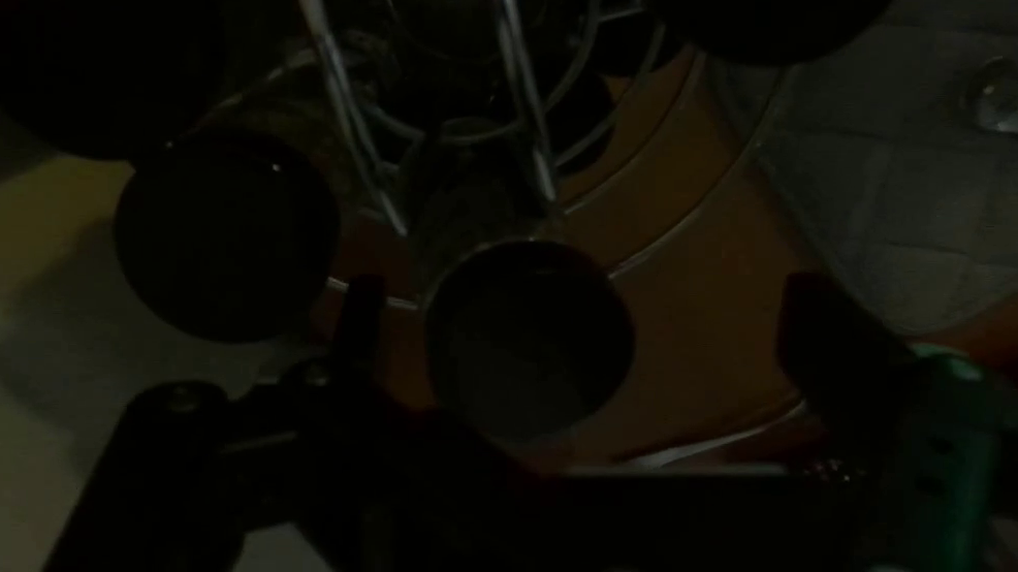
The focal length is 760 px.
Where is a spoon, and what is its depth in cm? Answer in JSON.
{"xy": [1007, 105], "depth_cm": 34.0}
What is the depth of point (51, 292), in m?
0.319
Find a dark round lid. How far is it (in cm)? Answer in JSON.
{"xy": [227, 214], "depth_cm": 15.5}
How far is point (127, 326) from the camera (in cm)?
34.6
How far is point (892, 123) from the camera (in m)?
0.359
